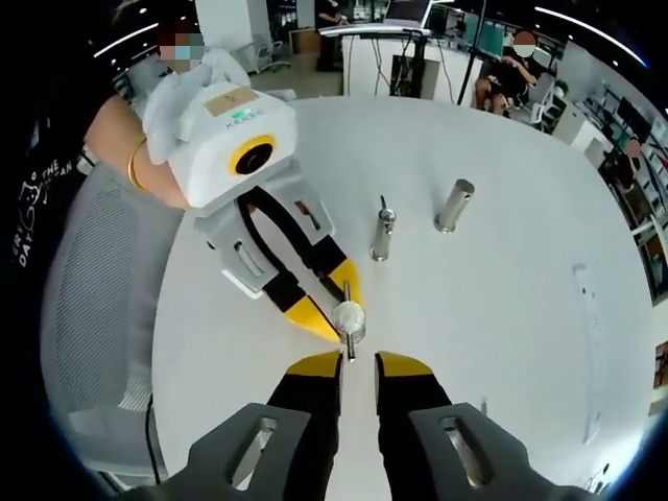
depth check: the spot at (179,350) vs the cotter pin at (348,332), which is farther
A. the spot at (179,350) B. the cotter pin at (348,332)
A
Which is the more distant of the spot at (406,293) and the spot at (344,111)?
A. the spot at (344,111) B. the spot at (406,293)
A
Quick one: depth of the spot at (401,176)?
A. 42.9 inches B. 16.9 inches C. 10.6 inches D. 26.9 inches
C
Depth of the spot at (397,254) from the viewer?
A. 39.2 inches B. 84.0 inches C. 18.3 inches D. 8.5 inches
D
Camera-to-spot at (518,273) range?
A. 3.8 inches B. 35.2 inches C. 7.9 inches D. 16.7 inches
C
